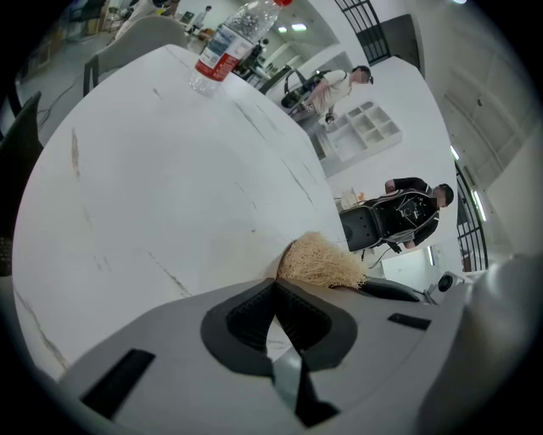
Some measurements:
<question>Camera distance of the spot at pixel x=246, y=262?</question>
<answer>Close to 13.7 centimeters.</answer>
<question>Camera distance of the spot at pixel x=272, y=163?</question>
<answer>Close to 25.2 centimeters.</answer>
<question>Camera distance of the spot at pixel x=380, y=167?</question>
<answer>Close to 168.9 centimeters.</answer>
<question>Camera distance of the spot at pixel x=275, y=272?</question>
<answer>Close to 16.3 centimeters.</answer>
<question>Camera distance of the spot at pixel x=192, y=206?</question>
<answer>Close to 11.4 centimeters.</answer>
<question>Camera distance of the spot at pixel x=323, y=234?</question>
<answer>Close to 32.2 centimeters.</answer>
